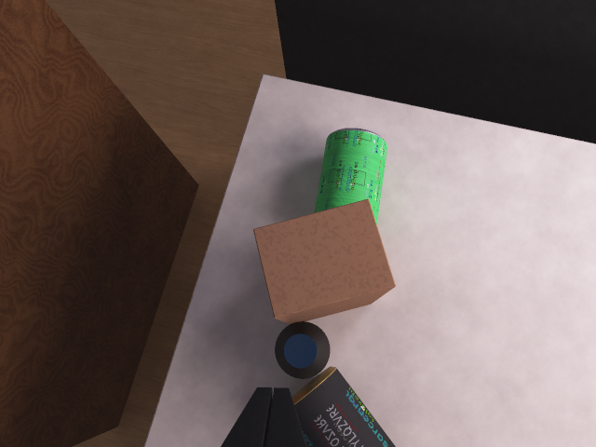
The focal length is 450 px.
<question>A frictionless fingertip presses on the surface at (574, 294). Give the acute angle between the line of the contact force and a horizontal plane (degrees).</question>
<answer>90</answer>
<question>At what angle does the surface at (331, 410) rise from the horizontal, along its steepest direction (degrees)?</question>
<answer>15</answer>
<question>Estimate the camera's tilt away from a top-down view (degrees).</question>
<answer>14</answer>
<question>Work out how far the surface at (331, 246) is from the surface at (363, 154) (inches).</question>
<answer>7</answer>
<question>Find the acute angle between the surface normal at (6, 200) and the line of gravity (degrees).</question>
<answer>90</answer>
